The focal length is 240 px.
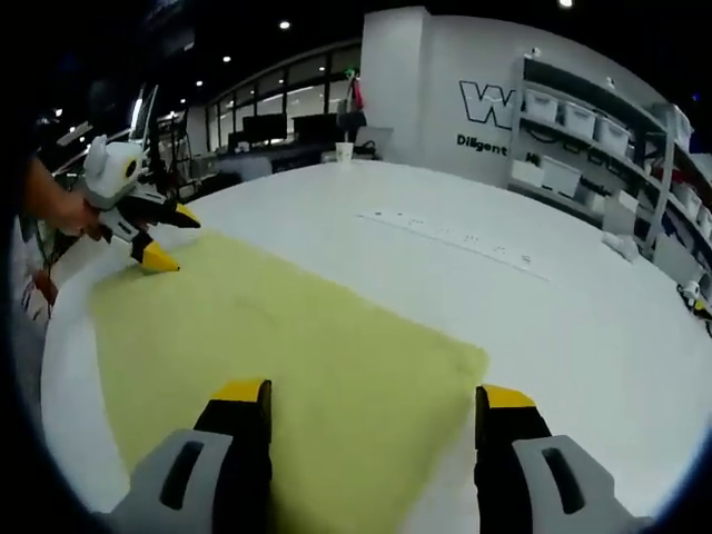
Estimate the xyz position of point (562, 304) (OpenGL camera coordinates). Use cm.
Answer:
(21.3, -2.9, -19.5)

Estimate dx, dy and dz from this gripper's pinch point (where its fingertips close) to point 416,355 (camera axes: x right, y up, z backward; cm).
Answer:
(2.0, 0.5, -1.9)

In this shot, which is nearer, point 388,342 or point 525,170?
point 388,342

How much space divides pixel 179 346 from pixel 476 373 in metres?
0.215

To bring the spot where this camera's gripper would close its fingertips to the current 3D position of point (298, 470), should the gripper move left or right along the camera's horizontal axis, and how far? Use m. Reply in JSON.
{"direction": "left", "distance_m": 0.045}

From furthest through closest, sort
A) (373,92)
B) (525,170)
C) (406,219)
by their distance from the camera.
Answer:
(373,92), (525,170), (406,219)

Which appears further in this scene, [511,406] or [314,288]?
[314,288]

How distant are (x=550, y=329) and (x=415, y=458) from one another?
0.542 feet

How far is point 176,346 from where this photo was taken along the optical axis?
0.130 metres

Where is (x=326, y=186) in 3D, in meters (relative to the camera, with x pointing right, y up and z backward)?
(-0.098, 0.210, -0.505)

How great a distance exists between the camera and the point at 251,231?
296 mm

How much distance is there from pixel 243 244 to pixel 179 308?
124 mm

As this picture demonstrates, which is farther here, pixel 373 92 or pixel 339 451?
pixel 373 92

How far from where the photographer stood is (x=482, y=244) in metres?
0.297

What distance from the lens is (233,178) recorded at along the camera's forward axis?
201.0 cm

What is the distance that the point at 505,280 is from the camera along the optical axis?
0.225 meters

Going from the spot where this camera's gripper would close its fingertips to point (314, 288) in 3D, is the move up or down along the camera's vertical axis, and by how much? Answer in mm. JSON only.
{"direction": "up", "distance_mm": 46}

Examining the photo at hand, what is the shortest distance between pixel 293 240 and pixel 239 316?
0.134 m

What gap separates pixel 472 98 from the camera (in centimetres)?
167.4

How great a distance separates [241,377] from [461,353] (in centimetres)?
14.5

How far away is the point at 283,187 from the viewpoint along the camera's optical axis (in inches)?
19.92

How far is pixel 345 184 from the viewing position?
1.731ft

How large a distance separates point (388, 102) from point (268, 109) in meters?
3.102

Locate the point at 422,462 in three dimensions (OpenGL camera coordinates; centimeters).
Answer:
(2.6, -9.2, -8.9)

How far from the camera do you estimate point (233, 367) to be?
12.7cm

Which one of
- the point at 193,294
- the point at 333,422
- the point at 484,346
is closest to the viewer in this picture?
the point at 333,422

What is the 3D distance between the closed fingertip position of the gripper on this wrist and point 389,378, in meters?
0.006
